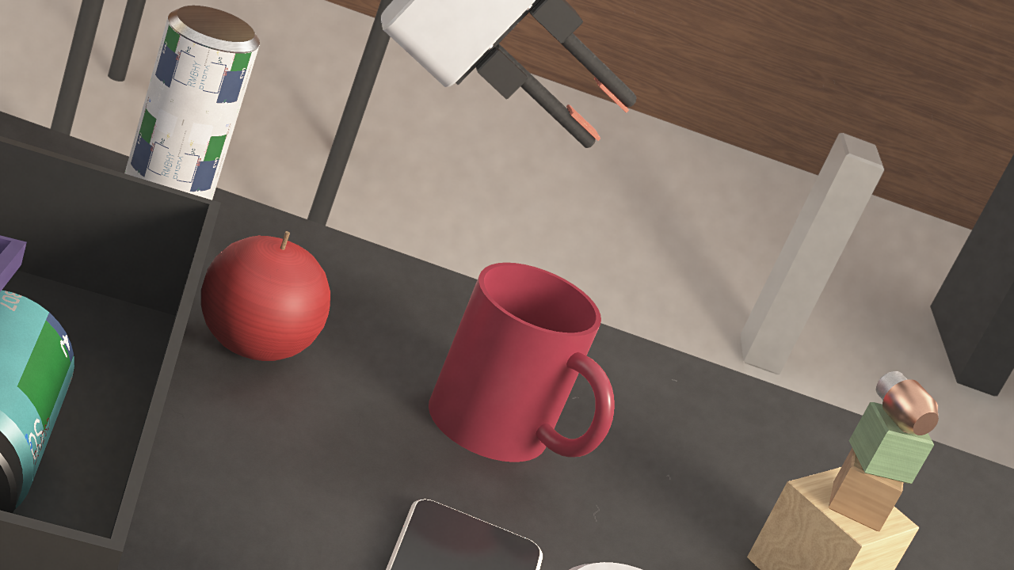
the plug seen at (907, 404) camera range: 838 millimeters.
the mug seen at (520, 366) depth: 875 millimeters.
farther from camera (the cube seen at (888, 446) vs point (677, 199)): Point (677, 199).
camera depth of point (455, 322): 1019 millimeters.
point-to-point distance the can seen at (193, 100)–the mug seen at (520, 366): 241 millimeters.
